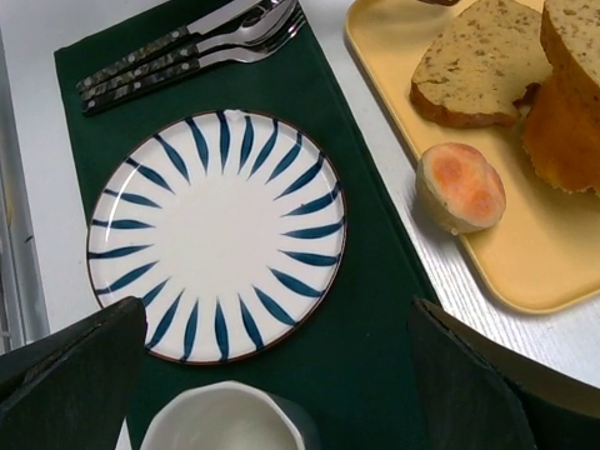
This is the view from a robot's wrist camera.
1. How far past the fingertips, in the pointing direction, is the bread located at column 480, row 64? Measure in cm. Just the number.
26.4
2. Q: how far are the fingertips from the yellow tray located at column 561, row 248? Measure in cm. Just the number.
26.9
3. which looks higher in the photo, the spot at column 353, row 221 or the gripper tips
The spot at column 353, row 221.
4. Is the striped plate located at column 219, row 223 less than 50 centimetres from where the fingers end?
Yep.
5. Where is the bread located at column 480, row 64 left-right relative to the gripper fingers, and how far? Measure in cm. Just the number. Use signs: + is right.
14.4
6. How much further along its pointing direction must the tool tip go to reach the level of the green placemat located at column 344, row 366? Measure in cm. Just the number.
6.8
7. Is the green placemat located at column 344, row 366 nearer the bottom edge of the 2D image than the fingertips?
Yep.
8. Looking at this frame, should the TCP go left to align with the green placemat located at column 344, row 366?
Nope.
